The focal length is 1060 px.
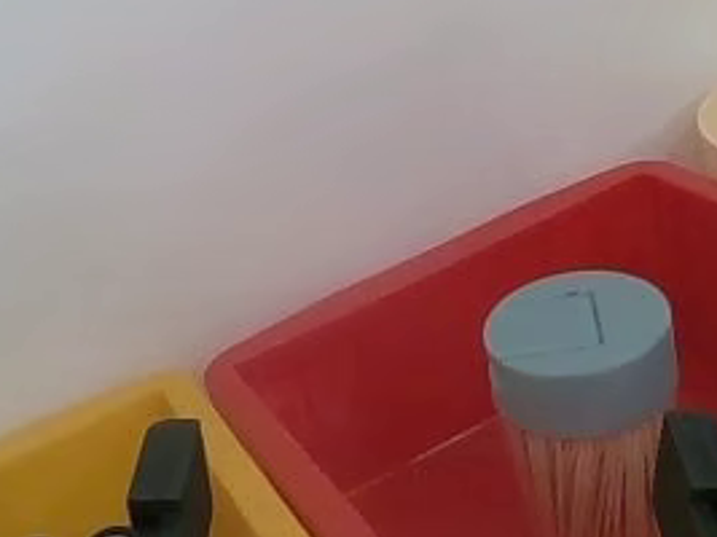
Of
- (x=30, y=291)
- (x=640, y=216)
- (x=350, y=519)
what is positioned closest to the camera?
(x=350, y=519)

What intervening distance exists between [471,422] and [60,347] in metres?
0.149

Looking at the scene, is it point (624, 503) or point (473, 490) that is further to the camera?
point (473, 490)

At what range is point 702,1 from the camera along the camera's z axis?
40.7 centimetres

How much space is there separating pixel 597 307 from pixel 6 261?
17.2 cm

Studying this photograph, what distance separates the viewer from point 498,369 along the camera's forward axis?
28.8 centimetres

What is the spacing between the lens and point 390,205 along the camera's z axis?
36.5cm

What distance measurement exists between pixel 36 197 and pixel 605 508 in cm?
18.5

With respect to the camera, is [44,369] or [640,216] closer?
[44,369]

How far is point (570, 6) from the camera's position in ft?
1.247

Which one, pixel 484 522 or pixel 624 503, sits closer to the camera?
pixel 624 503

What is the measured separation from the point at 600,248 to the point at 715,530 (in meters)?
0.253

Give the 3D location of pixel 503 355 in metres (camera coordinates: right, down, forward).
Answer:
(0.040, 0.024, 0.286)

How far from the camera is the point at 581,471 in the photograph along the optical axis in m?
0.286

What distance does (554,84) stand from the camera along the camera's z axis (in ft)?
1.267

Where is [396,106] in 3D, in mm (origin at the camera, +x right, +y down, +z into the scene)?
(13, -53, 356)

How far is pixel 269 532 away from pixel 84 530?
9.9 cm

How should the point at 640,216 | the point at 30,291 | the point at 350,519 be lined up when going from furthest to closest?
the point at 640,216 > the point at 30,291 > the point at 350,519

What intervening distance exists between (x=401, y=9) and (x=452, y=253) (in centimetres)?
8.5

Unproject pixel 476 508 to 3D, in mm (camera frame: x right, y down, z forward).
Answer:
(40, 82, 354)

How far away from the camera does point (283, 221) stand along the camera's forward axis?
34.6 centimetres

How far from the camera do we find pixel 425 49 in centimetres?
35.7

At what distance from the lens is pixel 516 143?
38.5cm
